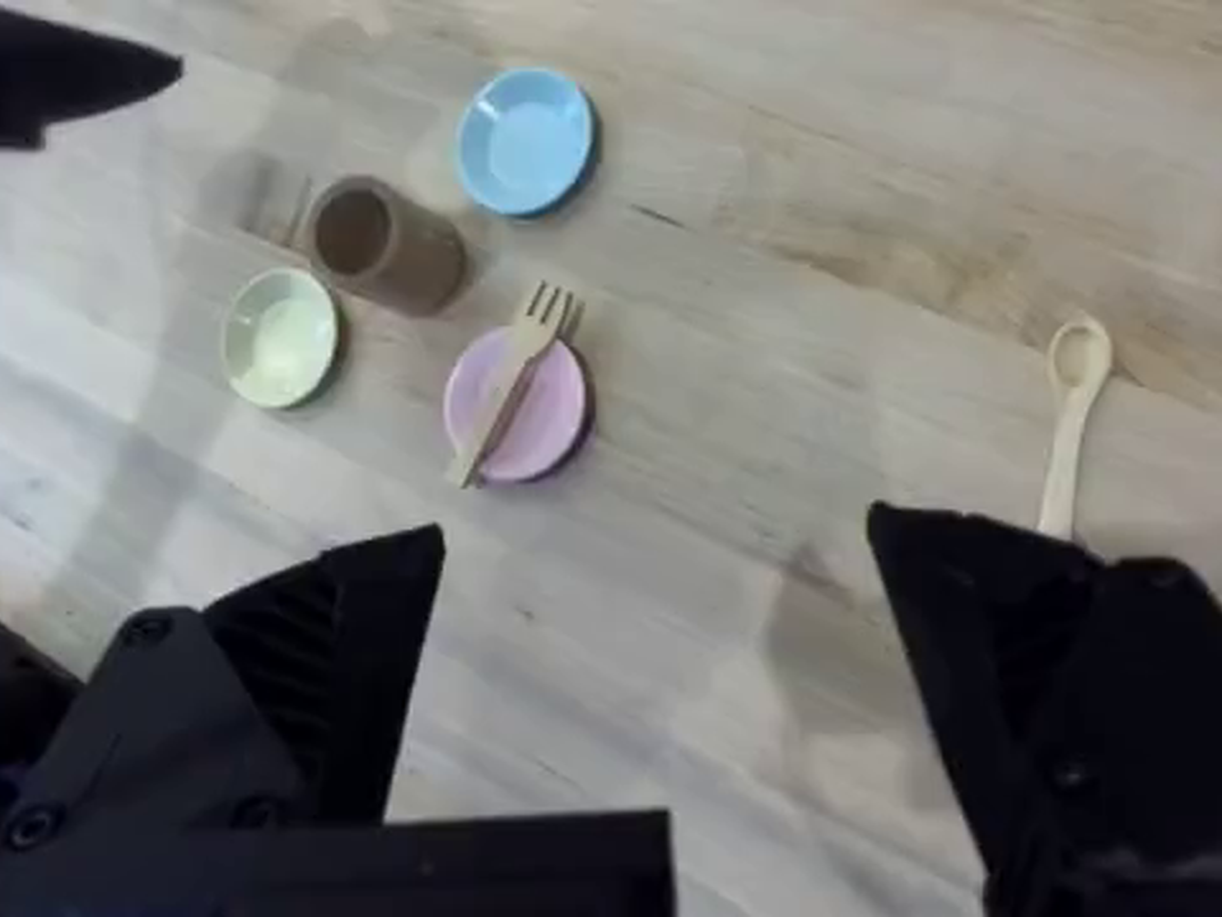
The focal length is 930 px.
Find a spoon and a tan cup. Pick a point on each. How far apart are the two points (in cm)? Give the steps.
Spoon: at (1080, 345), depth ≈ 39.7 cm
Tan cup: at (385, 245), depth ≈ 48.1 cm
Offset in the image plane ≈ 32.5 cm
Depth offset = 48.1 − 39.7 = 8.4 cm
Total distance = √(offset in the image plane² + depth offset²) = √(32.5² + 8.4²) = 33.6 cm
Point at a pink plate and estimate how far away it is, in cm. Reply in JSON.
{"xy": [543, 434], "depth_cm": 46.7}
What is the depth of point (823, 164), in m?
0.443
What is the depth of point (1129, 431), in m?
0.389
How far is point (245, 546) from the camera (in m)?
0.531
